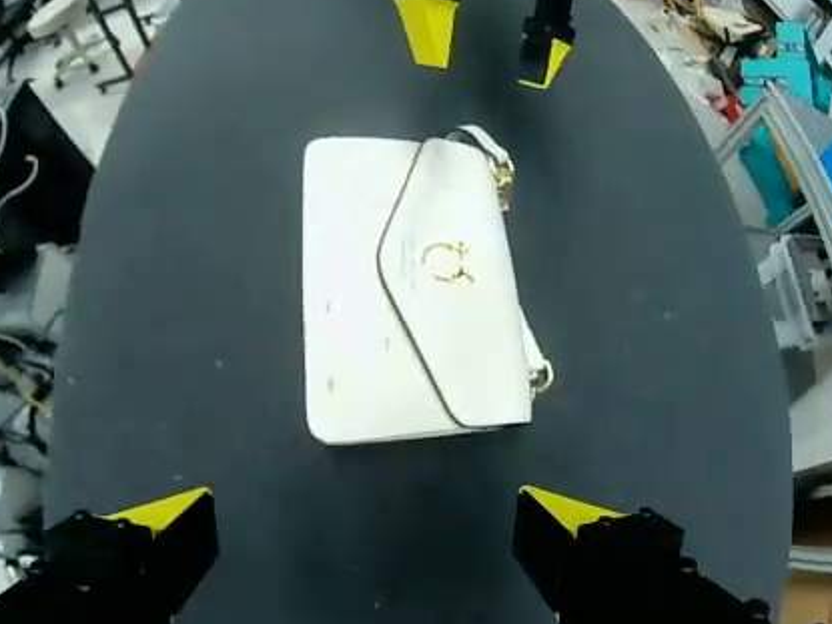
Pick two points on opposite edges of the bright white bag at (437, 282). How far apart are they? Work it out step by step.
True size ≈ 13.0 cm
Edge pixels: (302, 294), (512, 276)
Size in the image = sqrt((512 - 302)^2 + (294 - 276)^2) = 211 px
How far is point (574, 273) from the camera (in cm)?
30.7
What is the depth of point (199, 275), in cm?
31.2
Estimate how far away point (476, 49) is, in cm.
38.7
